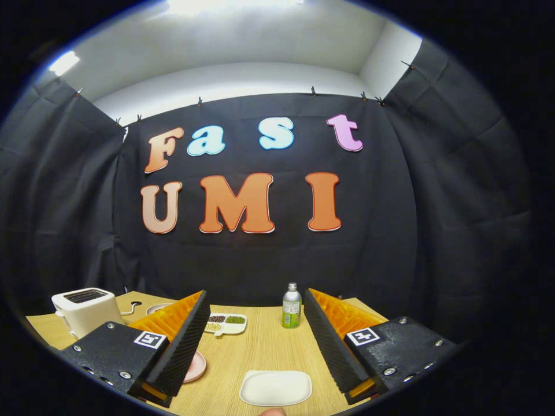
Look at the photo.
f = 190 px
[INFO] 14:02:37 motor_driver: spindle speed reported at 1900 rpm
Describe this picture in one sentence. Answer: A wide fisheye view shows a gripper's two jaws over a wooden table with a white appliance, dishes and a bottle, in front of a black curtain with large colourful letters on it.
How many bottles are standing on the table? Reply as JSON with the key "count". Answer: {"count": 1}
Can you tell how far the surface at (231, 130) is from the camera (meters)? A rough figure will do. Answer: About 1.01 metres.
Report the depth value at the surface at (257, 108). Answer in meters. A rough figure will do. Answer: About 1.05 metres.
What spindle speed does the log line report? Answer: The log line reports a spindle speed of 1900 rpm.
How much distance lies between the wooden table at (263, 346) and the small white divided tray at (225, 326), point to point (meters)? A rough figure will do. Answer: About 0.17 metres.
